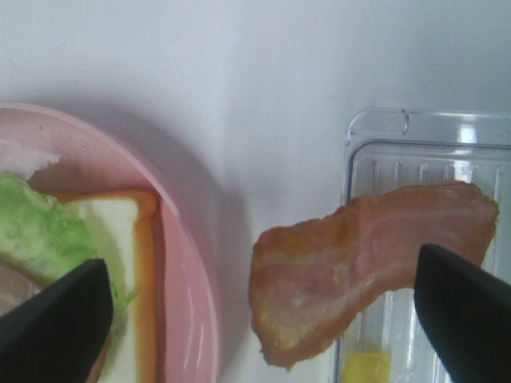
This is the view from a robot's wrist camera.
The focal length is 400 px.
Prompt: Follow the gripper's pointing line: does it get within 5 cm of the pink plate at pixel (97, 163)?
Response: nope

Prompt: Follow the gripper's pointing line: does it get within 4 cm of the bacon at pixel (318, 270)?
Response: yep

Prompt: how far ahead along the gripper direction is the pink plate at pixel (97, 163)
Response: roughly 9.4 cm

